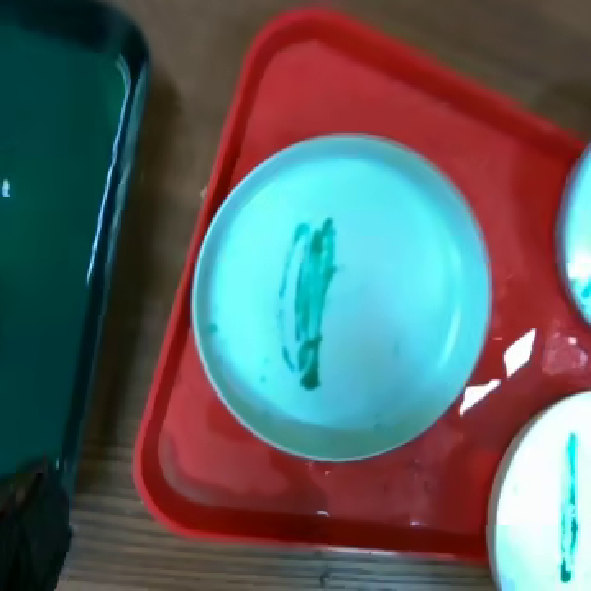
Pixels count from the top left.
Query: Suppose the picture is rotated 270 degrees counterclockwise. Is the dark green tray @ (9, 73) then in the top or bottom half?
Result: Top
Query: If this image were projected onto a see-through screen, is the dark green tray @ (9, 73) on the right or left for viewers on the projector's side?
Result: Left
